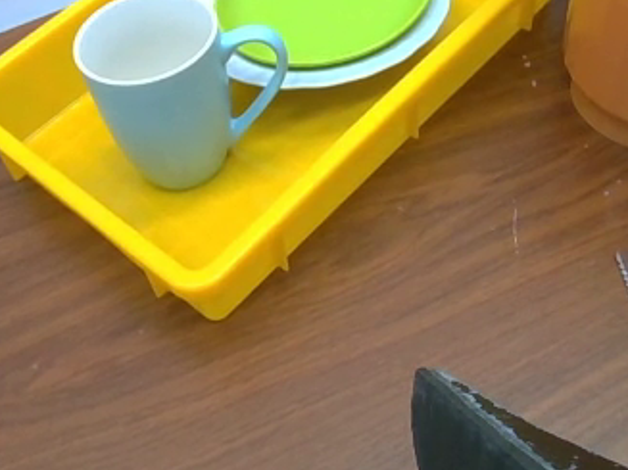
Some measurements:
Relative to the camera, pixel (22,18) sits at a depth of 628 mm.
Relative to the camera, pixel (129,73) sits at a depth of 431 mm.
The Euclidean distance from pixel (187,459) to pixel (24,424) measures 96 mm.
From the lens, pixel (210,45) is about 403 mm away.
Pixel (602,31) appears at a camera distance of 420 mm.
